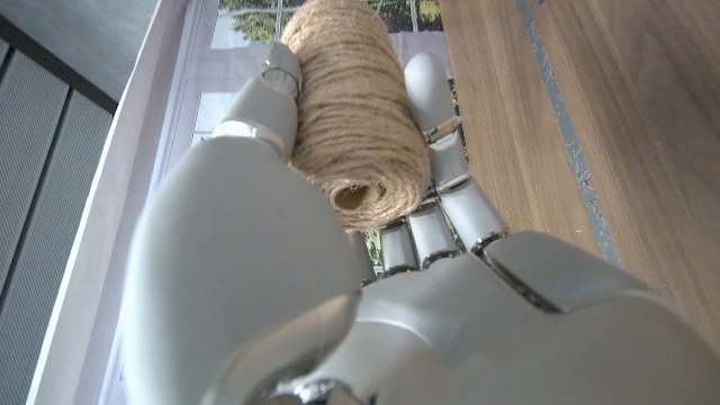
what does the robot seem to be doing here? grasping a roll of twine
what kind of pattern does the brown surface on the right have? a wood grain pattern
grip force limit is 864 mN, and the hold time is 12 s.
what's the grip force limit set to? 864 mN
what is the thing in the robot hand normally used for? it's normally used for tying, wrapping or crafting things.
Distance, pixel x=473, y=171 to the spool at x=354, y=118? Round it. 0.56 m
Which of pixel x=255, y=62 and pixel x=489, y=60 is at the front, depth-wise? Pixel x=489, y=60
Pick the nearer of pixel x=473, y=171 and the spool at x=354, y=118. The spool at x=354, y=118
